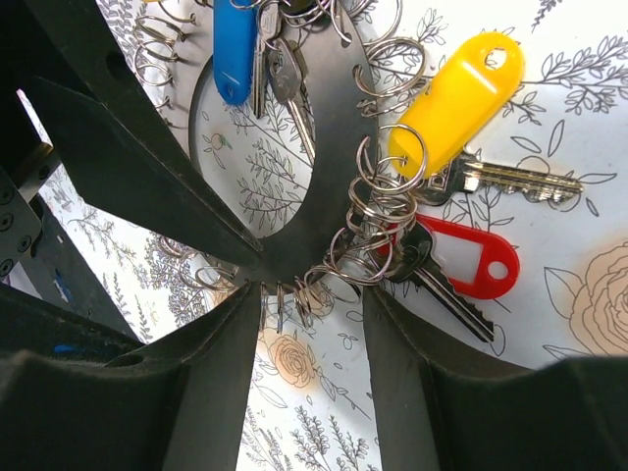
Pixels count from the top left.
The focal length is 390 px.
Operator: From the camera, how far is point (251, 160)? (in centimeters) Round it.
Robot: ~18 cm.
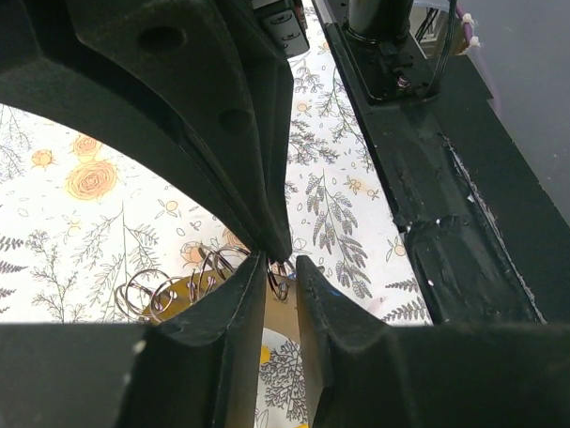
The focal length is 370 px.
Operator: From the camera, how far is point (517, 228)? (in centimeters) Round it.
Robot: ~27 cm.
